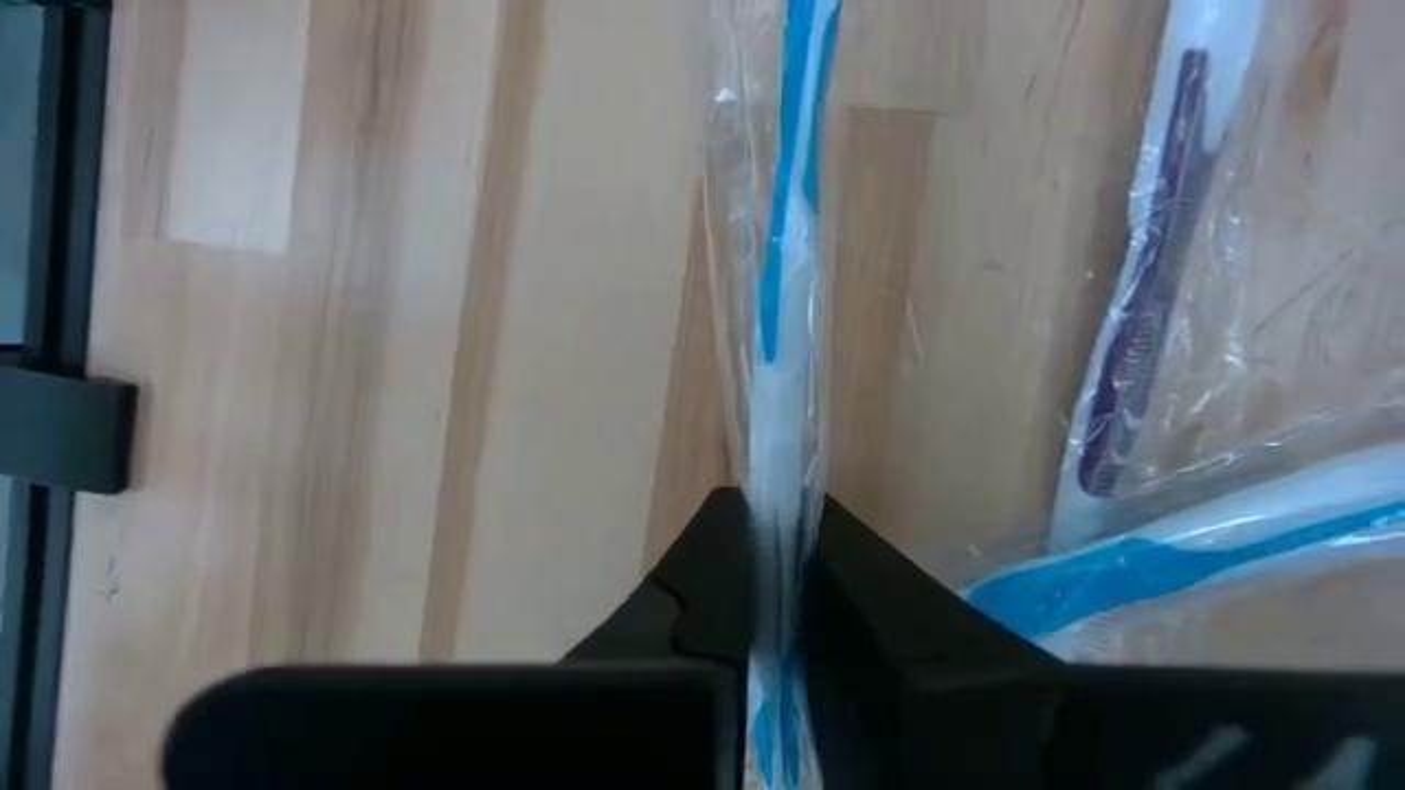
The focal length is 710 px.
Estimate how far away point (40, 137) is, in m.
0.167
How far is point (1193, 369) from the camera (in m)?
0.104
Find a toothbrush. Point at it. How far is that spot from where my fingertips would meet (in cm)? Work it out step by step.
Where the fingertips would meet: at (773, 518), depth ≈ 10.9 cm
Toothbrush: at (1320, 508), depth ≈ 9.9 cm
Forward = object depth − fingertip depth = 9.9 − 10.9 = -1.0 cm
Right of the fingertips ≈ 7.6 cm
Down from the fingertips ≈ -0.3 cm
Distance = √(forward² + right² + down²) = √((-1.0)² + 7.6² + (-0.3)²) = 7.7 cm
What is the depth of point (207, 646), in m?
0.162
